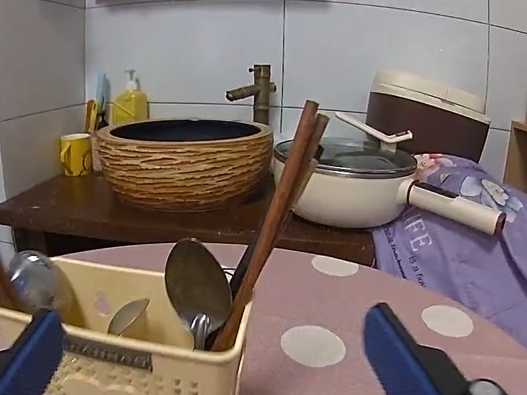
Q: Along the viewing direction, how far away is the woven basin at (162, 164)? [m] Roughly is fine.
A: 0.73 m
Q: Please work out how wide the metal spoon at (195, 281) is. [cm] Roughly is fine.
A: 3 cm
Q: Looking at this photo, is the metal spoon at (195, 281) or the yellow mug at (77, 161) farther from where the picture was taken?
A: The yellow mug
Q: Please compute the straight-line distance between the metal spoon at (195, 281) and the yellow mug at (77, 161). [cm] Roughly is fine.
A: 92 cm
